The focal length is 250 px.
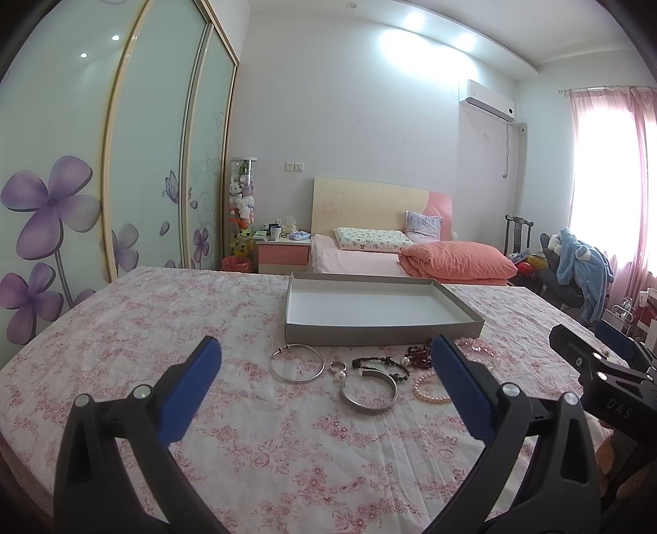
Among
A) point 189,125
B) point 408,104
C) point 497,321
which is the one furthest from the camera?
point 408,104

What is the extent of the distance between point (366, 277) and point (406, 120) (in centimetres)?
239.2

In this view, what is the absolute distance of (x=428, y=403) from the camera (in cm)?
24.0

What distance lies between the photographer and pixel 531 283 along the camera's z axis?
1921mm

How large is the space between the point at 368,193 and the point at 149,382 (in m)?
2.370

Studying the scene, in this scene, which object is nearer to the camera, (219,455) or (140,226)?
(219,455)

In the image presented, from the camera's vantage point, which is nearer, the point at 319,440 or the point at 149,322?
the point at 319,440

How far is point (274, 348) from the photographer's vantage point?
0.325 m

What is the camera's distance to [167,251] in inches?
51.34

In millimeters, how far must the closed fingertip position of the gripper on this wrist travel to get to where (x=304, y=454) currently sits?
136

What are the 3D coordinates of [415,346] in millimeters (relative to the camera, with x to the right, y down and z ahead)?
(130, 115, 346)

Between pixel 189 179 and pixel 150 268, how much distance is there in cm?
116.1

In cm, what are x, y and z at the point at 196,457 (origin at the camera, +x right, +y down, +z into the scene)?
(-11.2, 16.2, 14.8)

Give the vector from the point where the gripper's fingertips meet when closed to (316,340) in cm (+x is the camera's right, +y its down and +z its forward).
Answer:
(-1.5, 6.4, 20.3)

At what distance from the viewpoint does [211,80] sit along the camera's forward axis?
1400 millimetres

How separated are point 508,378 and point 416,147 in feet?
8.436

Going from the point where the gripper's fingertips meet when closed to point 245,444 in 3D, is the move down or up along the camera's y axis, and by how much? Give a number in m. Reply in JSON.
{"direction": "down", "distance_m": 0.122}

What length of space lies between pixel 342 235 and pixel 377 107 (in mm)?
1395

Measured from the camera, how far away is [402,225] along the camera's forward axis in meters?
2.443

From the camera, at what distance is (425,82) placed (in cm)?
206.5

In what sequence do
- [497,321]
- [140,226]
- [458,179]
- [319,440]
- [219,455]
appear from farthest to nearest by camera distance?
1. [458,179]
2. [140,226]
3. [497,321]
4. [319,440]
5. [219,455]

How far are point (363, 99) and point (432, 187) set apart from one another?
46.22 inches

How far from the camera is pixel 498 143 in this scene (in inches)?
92.18

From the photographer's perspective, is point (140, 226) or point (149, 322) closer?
point (149, 322)

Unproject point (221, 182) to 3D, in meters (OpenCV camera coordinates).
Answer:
(-1.011, -0.823, 2.171)

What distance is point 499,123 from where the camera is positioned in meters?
2.254

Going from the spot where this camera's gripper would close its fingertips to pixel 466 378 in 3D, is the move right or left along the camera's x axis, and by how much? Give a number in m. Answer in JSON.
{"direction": "right", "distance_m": 0.050}
